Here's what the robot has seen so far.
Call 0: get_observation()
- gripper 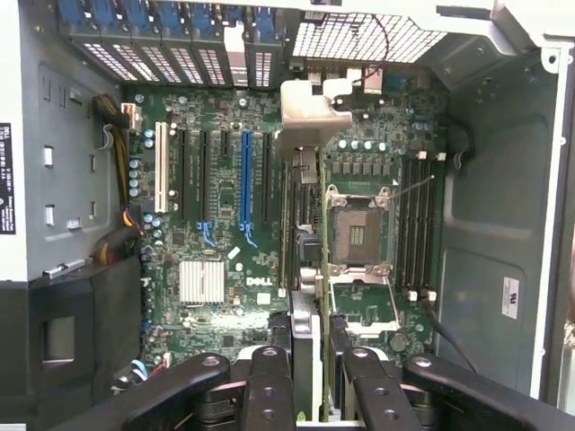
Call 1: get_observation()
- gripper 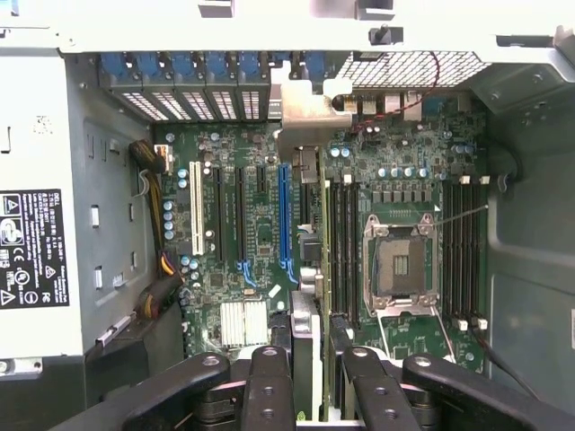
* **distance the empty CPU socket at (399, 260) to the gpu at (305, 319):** 9.4 inches.
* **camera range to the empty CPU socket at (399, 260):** 13.8 inches.
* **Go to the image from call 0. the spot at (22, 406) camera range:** 8.3 inches.
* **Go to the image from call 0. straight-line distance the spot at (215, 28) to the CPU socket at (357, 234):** 9.0 inches.
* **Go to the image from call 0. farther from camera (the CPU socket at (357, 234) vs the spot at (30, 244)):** The CPU socket at (357, 234).
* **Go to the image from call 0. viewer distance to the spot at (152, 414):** 3.2 inches.
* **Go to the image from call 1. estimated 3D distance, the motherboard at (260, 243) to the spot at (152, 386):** 10.0 inches.
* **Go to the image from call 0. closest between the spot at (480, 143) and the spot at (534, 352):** The spot at (534, 352).
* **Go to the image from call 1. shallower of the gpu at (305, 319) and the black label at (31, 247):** The gpu.
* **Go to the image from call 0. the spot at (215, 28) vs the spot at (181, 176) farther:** The spot at (181, 176).
